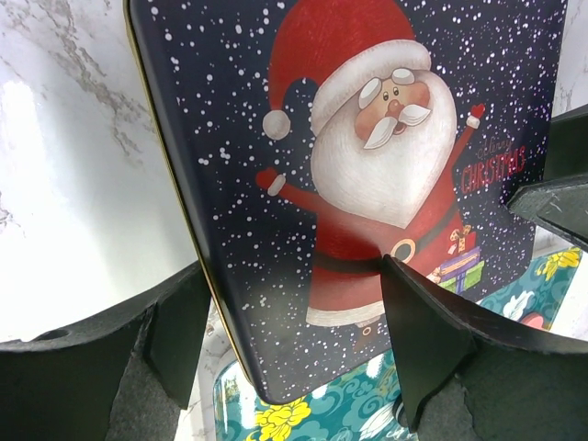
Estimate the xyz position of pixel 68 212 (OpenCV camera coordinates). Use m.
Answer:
(-0.099, -0.004, 0.153)

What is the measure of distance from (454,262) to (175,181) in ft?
0.428

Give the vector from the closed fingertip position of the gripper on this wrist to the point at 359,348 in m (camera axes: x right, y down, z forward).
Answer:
(0.029, 0.039, 0.014)

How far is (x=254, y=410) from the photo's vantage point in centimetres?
25.2

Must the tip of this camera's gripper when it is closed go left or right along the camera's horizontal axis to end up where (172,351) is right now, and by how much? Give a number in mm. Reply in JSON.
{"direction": "left", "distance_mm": 35}

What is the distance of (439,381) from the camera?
8.9 centimetres

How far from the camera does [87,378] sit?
62mm

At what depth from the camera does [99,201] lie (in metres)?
0.156

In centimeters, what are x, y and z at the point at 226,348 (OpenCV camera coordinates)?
(-4.5, 7.8, 22.3)

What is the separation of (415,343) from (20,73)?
16.3cm

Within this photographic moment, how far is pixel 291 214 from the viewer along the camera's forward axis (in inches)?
4.81

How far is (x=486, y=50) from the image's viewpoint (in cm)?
13.6

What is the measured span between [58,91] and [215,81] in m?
0.077

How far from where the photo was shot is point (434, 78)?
130 mm

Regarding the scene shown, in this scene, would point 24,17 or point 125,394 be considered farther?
point 24,17

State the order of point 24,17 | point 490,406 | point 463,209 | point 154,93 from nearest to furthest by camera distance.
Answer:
point 490,406, point 154,93, point 24,17, point 463,209

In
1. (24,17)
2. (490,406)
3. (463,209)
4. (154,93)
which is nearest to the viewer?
(490,406)

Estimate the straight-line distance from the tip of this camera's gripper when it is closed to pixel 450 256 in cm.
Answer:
7.5

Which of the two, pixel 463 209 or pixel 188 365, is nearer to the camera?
pixel 188 365

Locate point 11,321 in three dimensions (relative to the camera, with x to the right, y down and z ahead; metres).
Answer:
(-0.130, 0.044, 0.160)

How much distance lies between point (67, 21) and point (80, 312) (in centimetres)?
12.6

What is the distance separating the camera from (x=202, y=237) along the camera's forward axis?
115mm

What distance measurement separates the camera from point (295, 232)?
12.5 cm

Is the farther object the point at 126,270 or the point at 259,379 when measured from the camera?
the point at 126,270

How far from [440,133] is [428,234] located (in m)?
0.043

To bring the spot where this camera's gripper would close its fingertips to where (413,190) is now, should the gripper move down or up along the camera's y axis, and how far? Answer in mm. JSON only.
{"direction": "up", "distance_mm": 31}

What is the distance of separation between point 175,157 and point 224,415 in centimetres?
20.3
